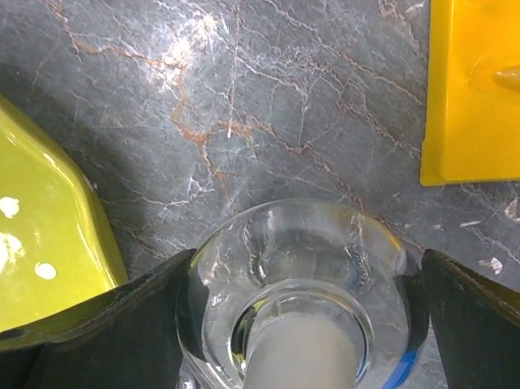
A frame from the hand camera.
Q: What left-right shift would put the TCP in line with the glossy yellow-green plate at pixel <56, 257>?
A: Left: 3.9 inches
